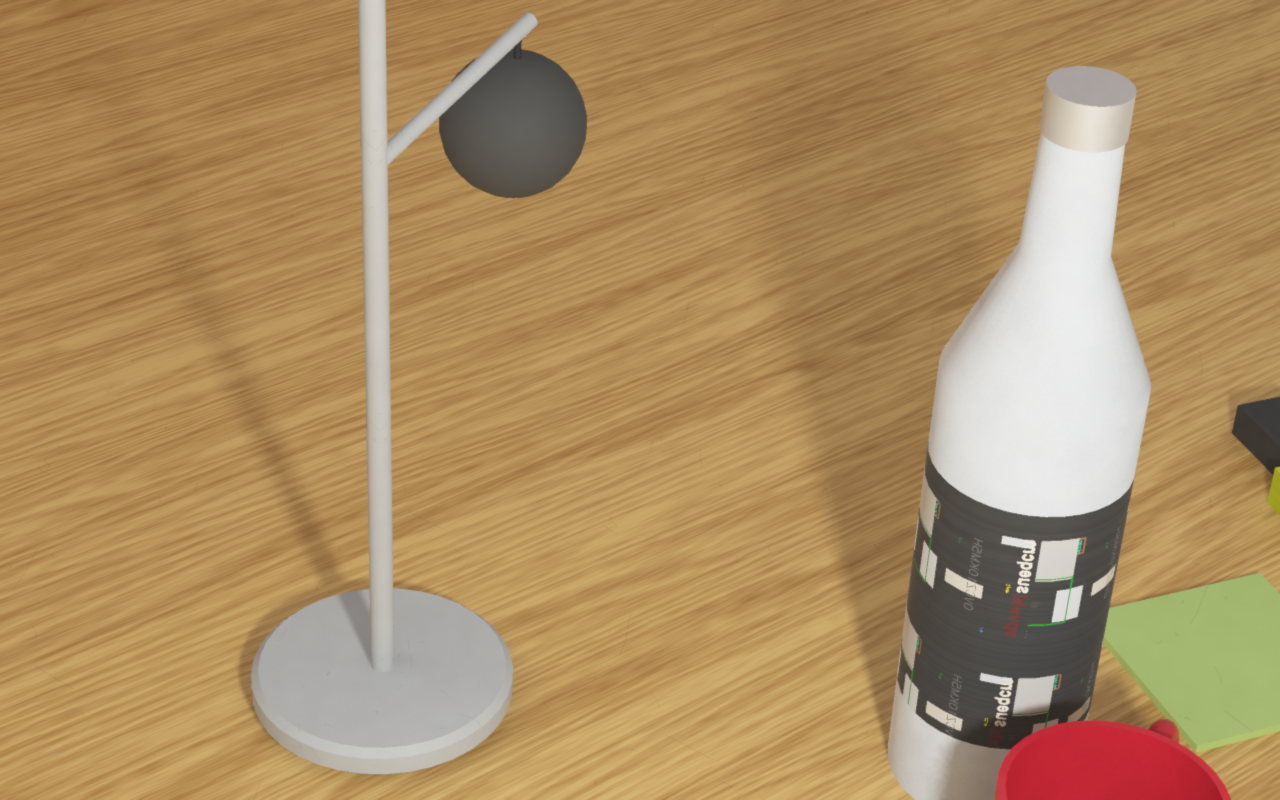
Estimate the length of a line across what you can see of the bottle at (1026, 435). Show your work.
True span ≈ 7.4 cm
Endpoints: (931, 423), (1138, 451)
Span in pixels = √((1138 − 931)² + (451 − 423)²) = 209 px
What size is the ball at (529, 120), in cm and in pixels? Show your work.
True span ≈ 5.5 cm
Endpoints: (466, 180), (572, 80)
Span in pixels = √((572 − 466)² + (180 − 80)²) = 146 px
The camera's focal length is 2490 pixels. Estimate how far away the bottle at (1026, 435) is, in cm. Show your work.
Depth = focal length × true span ÷ span in pixels = 2490 × 7.4 ÷ 209 = 88.2 cm
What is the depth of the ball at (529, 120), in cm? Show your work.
Depth = focal length × true span ÷ span in pixels = 2490 × 5.5 ÷ 146 = 93.8 cm
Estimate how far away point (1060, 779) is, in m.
0.906
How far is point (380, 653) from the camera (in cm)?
100.2
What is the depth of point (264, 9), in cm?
154.6
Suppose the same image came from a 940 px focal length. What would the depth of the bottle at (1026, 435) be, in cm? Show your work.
Depth = focal length × true span ÷ span in pixels = 940 × 7.4 ÷ 209 = 33.3 cm
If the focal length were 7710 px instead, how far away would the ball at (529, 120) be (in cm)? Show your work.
Depth = focal length × true span ÷ span in pixels = 7710 × 5.5 ÷ 146 = 290.4 cm
